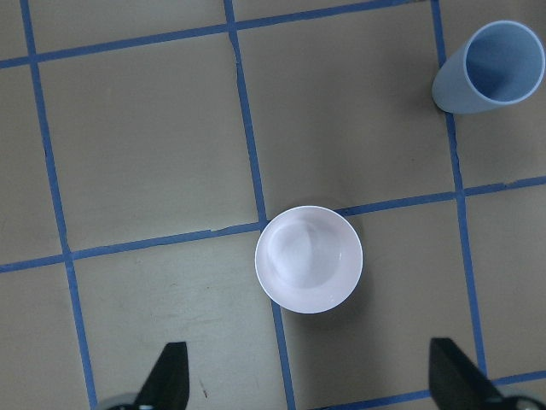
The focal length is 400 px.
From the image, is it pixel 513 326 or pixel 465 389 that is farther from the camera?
pixel 513 326

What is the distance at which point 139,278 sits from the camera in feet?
1.568

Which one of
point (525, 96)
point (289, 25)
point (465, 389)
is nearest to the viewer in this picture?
point (465, 389)

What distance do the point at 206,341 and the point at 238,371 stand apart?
0.175ft

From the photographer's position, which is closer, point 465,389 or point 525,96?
point 465,389

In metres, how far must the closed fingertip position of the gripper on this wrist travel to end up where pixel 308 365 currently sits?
0.353

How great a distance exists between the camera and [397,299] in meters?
0.482

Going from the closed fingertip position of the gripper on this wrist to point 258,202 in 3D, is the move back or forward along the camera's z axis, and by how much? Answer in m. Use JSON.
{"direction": "forward", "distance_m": 0.315}

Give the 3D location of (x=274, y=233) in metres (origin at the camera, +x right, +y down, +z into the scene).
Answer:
(-0.001, 0.032, 0.469)

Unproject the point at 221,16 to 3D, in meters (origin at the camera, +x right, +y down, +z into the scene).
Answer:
(-0.063, -0.224, 0.466)

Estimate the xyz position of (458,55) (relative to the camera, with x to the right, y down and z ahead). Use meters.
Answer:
(0.178, -0.147, 0.385)

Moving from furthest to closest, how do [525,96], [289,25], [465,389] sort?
[289,25] → [525,96] → [465,389]

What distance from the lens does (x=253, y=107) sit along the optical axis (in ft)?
1.544

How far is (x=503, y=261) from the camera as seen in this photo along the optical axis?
0.480 metres

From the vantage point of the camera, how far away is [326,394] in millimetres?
486

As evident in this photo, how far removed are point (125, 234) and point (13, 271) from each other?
0.473ft

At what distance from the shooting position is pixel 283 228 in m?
0.472

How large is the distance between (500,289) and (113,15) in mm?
568

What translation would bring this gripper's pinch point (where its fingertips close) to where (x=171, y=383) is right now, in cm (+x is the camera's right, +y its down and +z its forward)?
(-4.5, -0.2, -3.7)

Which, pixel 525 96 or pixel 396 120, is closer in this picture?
pixel 525 96

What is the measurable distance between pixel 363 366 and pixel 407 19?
0.421m

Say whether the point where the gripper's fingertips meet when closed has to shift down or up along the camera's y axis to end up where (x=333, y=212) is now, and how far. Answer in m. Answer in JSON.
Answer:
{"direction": "up", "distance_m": 0.051}

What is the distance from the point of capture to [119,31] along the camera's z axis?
0.465 metres

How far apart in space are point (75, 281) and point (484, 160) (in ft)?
1.684

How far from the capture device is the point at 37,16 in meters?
0.464

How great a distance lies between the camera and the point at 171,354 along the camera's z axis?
0.442 feet

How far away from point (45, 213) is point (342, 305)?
0.374m
